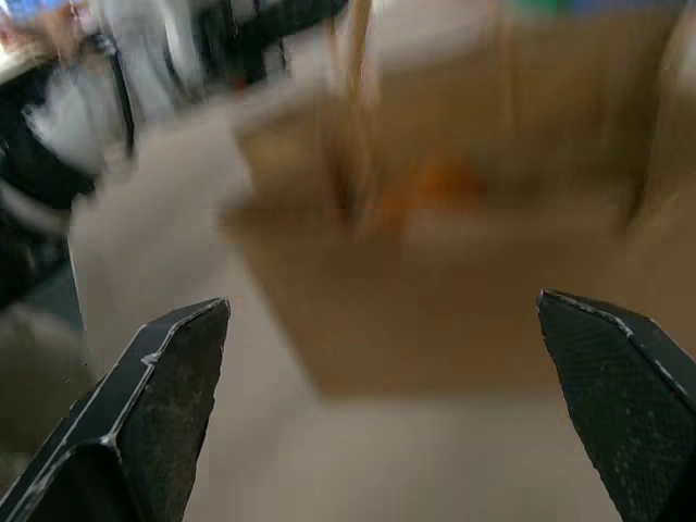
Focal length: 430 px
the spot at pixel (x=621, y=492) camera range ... 0.07 meters
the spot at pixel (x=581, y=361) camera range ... 0.08 meters
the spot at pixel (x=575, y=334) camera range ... 0.08 meters
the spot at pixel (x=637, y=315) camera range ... 0.08 meters
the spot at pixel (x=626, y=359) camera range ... 0.07 meters
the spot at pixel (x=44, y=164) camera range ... 0.31 meters
